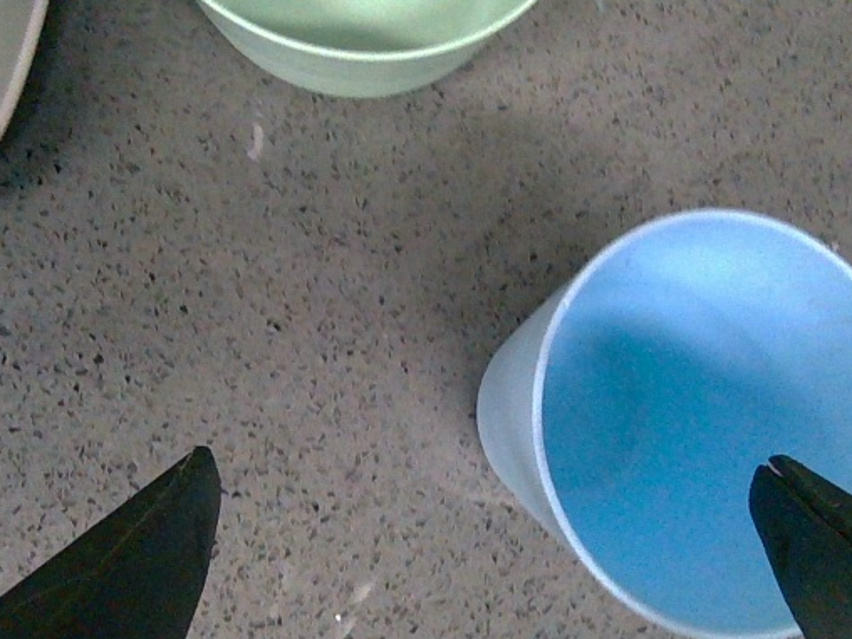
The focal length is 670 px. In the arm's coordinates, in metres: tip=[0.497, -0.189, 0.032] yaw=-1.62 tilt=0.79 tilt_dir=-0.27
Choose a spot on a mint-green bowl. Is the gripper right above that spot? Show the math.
Mint-green bowl: at (341, 7)
Going straight down, the gripper lands at: (376, 485)
Gap right in the image ≈ -0.018 m
Gap up in the image ≈ 0.140 m
Image right, in the arm's axes = (cos(yaw), sin(yaw)) = (cos(-1.62), sin(-1.62)) = (-0.049, -0.999)
Image up, in the arm's axes = (-sin(yaw), cos(yaw)) = (0.999, -0.049)
Move = gap right × image right + gap up × image up = -0.018 × (-0.049, -0.999) + 0.140 × (0.999, -0.049) = (0.141, 0.011) m
Target = tip + move = (0.497, -0.189) + (0.141, 0.011) = (0.638, -0.178) m
Length of the move = √(0.141² + 0.011²) = 0.141 m
Lined up (within 0.02 m)? 0.141 ≥ 0.02, so no
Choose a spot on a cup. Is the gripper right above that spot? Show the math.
Cup: at (716, 342)
Going straight down, the gripper lands at: (376, 485)
Gap right in the image ≈ 0.076 m
Gap up in the image ≈ 0.035 m
Image right, in the arm's axes = (cos(yaw), sin(yaw)) = (cos(-1.62), sin(-1.62)) = (-0.049, -0.999)
Image up, in the arm's axes = (-sin(yaw), cos(yaw)) = (0.999, -0.049)
Move = gap right × image right + gap up × image up = 0.076 × (-0.049, -0.999) + 0.035 × (0.999, -0.049) = (0.031, -0.078) m
Target = tip + move = (0.497, -0.189) + (0.031, -0.078) = (0.528, -0.267) m
Length of the move = √(0.031² + (-0.078)²) = 0.084 m
Lined up (within 0.02 m)? 0.084 ≥ 0.02, so no
